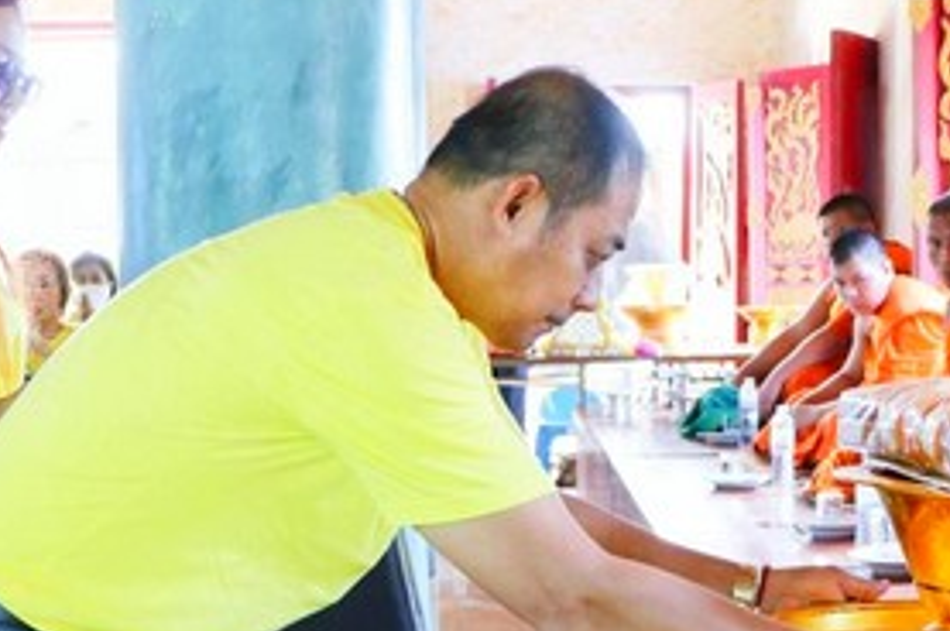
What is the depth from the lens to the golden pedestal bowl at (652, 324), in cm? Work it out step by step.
Edges: (620, 309), (686, 309)
Actual span across the line of sight ≈ 34.2 cm
Span in pixels = 686 - 620 = 66 px
Focal length ≈ 1780 px
Depth = focal length × actual span / span in pixels = 1780 × 34.2 / 66 = 922.4 cm
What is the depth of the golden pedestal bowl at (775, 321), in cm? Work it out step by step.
Edges: (738, 316), (804, 310)
Actual span across the line of sight ≈ 33.7 cm
Span in pixels = √((804 - 738)² + (316 - 310)²) = 66 px
Depth = focal length × actual span / span in pixels = 1780 × 33.7 / 66 = 908.9 cm
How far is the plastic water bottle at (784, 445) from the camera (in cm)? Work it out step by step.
Edges: (784, 405), (784, 498)
Actual span across the line of sight ≈ 26.3 cm
Span in pixels = 498 - 405 = 93 px
Depth = focal length × actual span / span in pixels = 1780 × 26.3 / 93 = 503.4 cm
